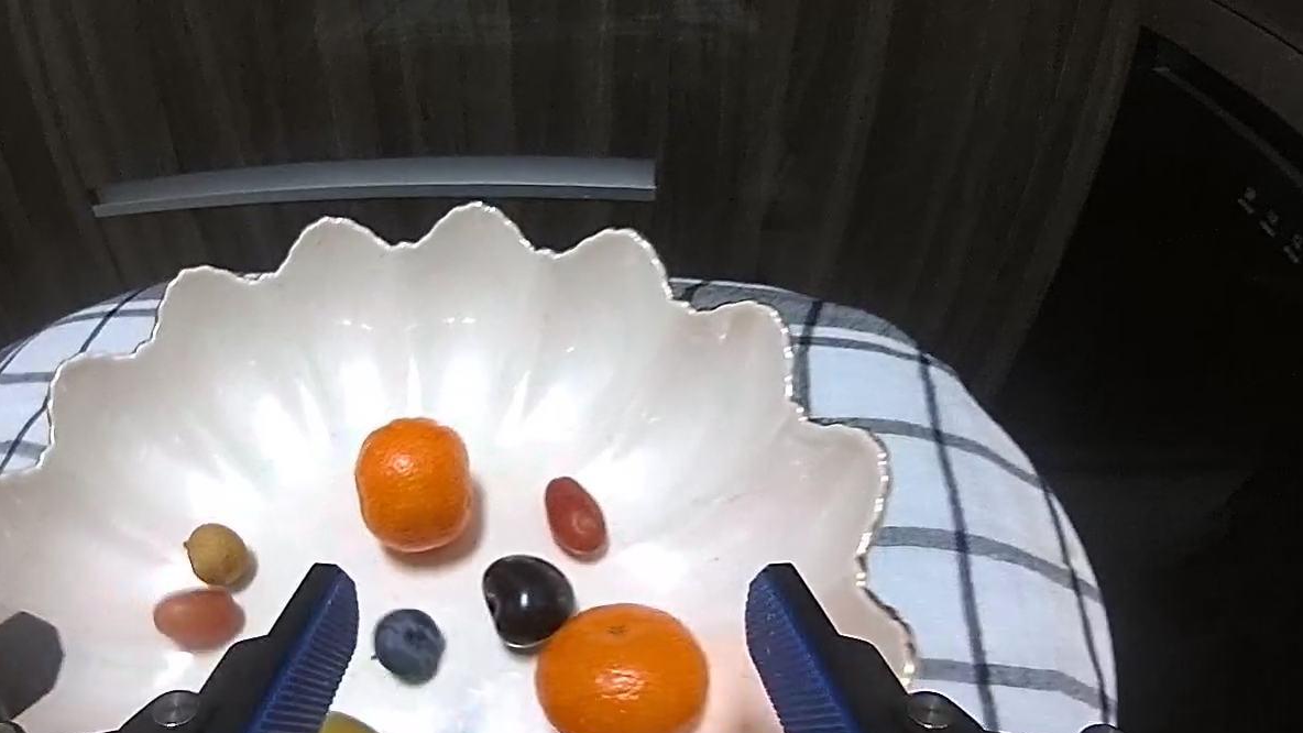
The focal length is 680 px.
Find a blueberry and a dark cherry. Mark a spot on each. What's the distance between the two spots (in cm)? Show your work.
Blueberry: at (405, 641), depth ≈ 19.3 cm
Dark cherry: at (527, 595), depth ≈ 19.2 cm
Offset across the image ≈ 4.1 cm
Depth offset = 19.3 − 19.2 = 0.1 cm
Distance = √(offset across the image² + depth offset²) = √(4.1² + 0.1²) = 4.1 cm
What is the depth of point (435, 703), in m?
0.191
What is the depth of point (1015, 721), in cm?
16.8
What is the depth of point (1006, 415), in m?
0.609
